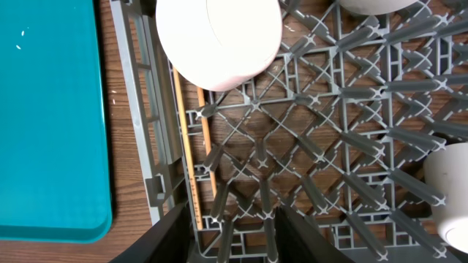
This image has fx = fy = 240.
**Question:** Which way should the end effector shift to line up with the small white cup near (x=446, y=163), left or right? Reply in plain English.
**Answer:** Should be right.

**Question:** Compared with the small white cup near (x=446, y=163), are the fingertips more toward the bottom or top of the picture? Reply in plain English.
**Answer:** The fingertips are nearer the bottom of the picture than the small white cup near (x=446, y=163).

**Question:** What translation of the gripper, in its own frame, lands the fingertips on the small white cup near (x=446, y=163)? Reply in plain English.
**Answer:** It's 0.211 metres right, 0.055 metres down and 0.128 metres forward.

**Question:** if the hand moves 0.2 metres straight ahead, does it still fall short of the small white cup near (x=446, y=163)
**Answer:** no

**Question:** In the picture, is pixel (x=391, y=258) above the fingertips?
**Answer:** No.

